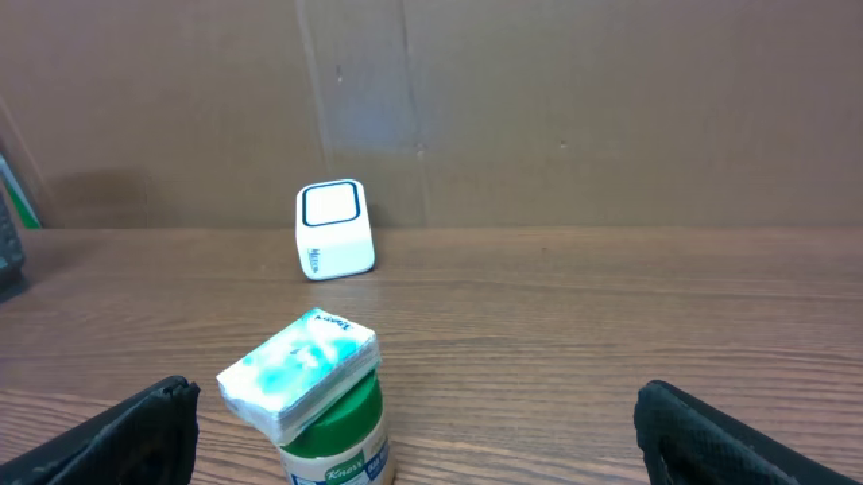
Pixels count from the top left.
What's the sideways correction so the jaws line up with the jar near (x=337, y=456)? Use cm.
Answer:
4.9 cm to the left.
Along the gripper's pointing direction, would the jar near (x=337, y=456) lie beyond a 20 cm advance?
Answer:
nope
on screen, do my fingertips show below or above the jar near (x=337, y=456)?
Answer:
Above.
